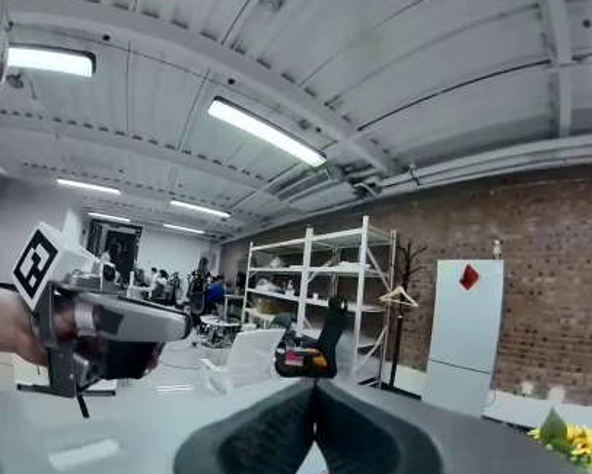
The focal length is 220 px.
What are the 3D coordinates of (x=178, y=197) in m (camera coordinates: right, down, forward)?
(-2.709, -0.954, 4.888)

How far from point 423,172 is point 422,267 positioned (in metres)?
1.079

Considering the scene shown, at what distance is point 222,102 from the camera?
1657mm

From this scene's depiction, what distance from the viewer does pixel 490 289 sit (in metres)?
1.224

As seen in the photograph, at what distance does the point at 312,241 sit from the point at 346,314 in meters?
1.258

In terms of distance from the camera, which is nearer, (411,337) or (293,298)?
(411,337)

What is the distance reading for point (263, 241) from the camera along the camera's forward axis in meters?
5.531

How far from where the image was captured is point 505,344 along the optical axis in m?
1.362

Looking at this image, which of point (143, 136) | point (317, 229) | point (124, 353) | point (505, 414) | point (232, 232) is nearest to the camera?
point (124, 353)

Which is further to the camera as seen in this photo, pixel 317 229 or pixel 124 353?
pixel 317 229

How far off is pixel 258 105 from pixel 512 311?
3.191 m

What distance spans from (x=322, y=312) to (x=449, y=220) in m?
2.244

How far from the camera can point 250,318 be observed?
443.6 centimetres

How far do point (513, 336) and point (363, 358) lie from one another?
62.86 inches

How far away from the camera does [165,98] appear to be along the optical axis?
2.033 m

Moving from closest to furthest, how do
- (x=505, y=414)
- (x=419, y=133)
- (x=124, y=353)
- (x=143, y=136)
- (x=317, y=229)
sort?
(x=124, y=353), (x=505, y=414), (x=419, y=133), (x=143, y=136), (x=317, y=229)

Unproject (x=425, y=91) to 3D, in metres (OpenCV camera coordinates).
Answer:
(1.067, -1.308, 1.580)

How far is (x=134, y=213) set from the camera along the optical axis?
17.635 feet

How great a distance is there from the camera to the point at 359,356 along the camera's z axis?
235.7cm

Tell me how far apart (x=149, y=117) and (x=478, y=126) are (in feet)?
11.803

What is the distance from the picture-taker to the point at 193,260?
6004 millimetres

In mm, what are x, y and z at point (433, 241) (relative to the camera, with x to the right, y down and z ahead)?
(1585, 14, 2262)

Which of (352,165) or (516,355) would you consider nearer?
(516,355)
